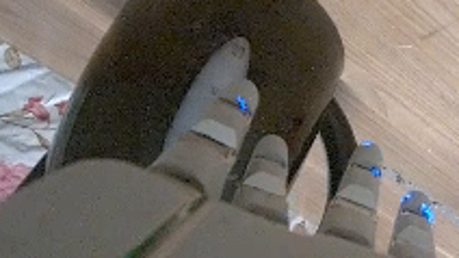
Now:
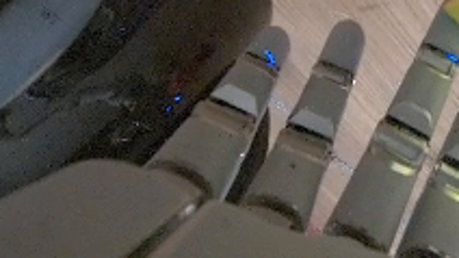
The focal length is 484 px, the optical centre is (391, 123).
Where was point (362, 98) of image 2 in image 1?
[424, 113]
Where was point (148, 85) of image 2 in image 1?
[280, 132]
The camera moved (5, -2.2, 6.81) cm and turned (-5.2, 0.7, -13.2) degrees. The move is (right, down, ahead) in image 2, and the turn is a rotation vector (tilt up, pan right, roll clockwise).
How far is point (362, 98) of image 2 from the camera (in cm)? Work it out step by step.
Same point in image 1: (424, 113)
Lens distortion: small
Corrected for the turn = (424, 113) rotated by (5.2, -0.7, 13.2) degrees = (425, 76)
Parallax in x = 425 − 362 = 63 px
Pixels from centre = 425 − 391 = 34 px
Depth = (focal length × move right − pixels from centre × move ahead) / parallax = (484 × 5 − 34 × 6.81) / 63 = (2420 − 231.54) / 63 = 2188.46 / 63 = 34.7 cm
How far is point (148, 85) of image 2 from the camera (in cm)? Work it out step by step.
Same point in image 1: (280, 132)
Lens distortion: small
Corrected for the turn = (280, 132) rotated by (5.2, -0.7, 13.2) degrees = (279, 62)
Parallax in x = 279 − 148 = 131 px
Pixels from centre = 279 − 391 = -112 px
Depth = (focal length × move right − pixels from centre × move ahead) / parallax = (484 × 5 − (-112) × 6.81) / 131 = (2420 − (-762.72)) / 131 = 3182.72 / 131 = 24.3 cm
